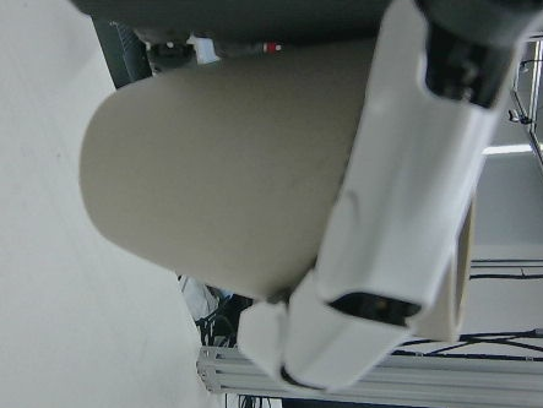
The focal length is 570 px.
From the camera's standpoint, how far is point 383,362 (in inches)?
27.70

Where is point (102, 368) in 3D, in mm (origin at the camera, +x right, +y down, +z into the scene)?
(-158, 153, 526)

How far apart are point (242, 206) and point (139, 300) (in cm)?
51.8

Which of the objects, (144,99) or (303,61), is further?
(144,99)

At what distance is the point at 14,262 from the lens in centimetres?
40.6

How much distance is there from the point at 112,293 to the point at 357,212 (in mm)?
499

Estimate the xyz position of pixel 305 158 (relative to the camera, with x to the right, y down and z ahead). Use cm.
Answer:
(0.6, -0.8, 10.6)

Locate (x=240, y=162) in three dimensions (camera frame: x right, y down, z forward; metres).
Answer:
(-0.006, -0.008, 0.113)

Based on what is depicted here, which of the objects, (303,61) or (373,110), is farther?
(303,61)

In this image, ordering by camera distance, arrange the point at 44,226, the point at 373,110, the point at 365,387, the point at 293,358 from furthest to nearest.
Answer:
the point at 365,387 > the point at 44,226 > the point at 293,358 > the point at 373,110

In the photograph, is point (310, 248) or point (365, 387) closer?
point (310, 248)

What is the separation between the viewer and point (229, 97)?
0.393 feet

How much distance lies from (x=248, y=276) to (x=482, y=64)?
64mm

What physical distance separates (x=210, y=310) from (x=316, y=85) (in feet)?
3.150

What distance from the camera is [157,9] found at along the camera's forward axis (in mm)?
93

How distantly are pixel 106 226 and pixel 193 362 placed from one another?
645 millimetres

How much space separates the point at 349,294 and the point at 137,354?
1.802ft

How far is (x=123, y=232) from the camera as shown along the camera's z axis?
0.450ft

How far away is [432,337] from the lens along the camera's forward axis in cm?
12.4

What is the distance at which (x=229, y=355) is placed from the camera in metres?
0.761

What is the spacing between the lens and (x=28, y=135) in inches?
16.74

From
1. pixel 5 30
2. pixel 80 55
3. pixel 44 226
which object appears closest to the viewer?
pixel 5 30

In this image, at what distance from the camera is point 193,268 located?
5.10 inches
